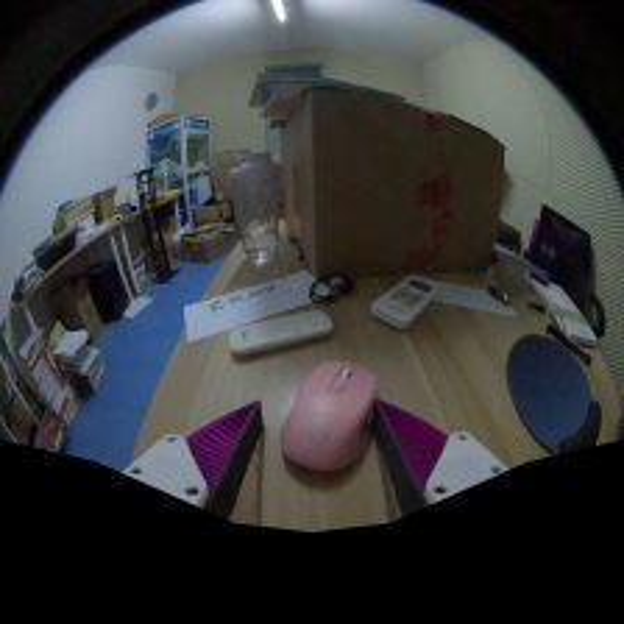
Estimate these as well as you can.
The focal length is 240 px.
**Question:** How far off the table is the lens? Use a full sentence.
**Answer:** The camera is 7.5 in above the table.

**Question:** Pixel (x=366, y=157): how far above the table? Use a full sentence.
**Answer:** Measured up from the table, pixel (x=366, y=157) is at 7.9 in.

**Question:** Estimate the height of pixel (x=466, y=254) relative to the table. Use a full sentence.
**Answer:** Measured up from the table, pixel (x=466, y=254) is at 1.6 in.

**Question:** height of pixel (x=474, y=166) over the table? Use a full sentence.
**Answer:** Measured up from the table, pixel (x=474, y=166) is at 8.8 in.

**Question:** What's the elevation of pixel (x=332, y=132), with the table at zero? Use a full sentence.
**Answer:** Pixel (x=332, y=132) is 9.3 in above the table.

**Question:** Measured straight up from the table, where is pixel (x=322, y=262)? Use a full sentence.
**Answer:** Pixel (x=322, y=262) is 1.4 in above the table.

